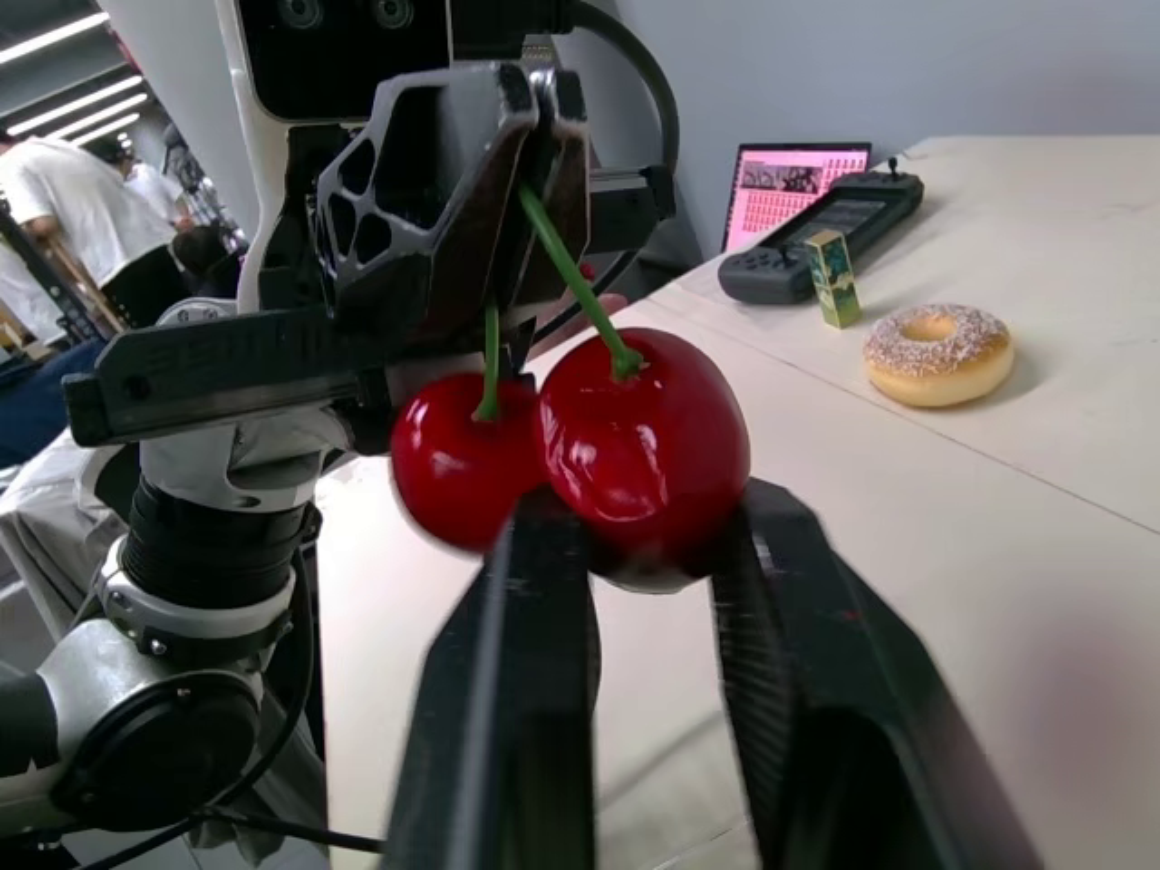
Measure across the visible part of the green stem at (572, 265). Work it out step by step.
Actual size ≈ 2.3 cm
Opposite edges: (530, 189), (632, 374)
Apparent size = √((632 - 530)² + (374 - 189)²) = 211 px
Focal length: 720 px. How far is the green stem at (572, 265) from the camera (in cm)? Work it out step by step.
Distance = focal length · actual size / apparent size = 720 · 2.3 / 211 = 7.8 cm
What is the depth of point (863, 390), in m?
0.460
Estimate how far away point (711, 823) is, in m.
0.273
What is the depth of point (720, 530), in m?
0.079
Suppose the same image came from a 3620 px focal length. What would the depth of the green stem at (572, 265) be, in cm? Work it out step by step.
Distance = focal length · actual size / apparent size = 3620 · 2.3 / 211 = 39.5 cm
